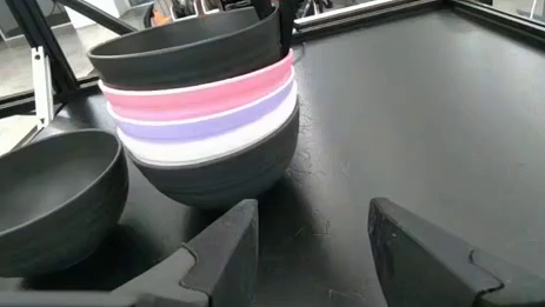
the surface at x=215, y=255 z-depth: 7.0 centimetres
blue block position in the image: blue block not visible
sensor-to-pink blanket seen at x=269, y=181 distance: not in view
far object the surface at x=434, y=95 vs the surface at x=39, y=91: the surface at x=39, y=91
